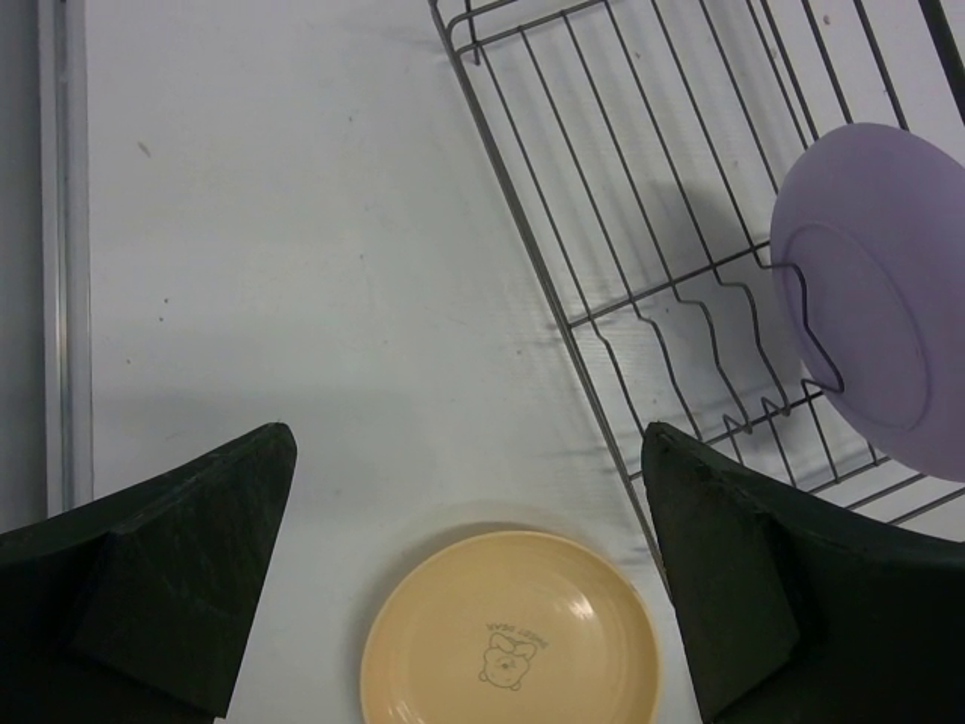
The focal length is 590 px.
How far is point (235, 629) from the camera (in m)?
0.115
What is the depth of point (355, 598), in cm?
39.8
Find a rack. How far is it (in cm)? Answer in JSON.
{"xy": [644, 127], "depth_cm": 40.7}
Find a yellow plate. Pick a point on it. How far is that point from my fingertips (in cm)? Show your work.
Where the fingertips would meet: at (463, 435), depth ≈ 14.9 cm
Yellow plate: at (514, 626), depth ≈ 40.2 cm
Ahead = object depth - fingertip depth = 40.2 - 14.9 = 25.3 cm
Right of the fingertips ≈ 2.5 cm
Down from the fingertips ≈ 15.9 cm
Straight-line distance = sqrt(ahead^2 + right^2 + down^2) = sqrt(25.3^2 + 2.5^2 + 15.9^2) = 30.0 cm
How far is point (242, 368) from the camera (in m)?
0.391
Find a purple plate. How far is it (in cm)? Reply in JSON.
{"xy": [869, 211], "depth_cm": 26.2}
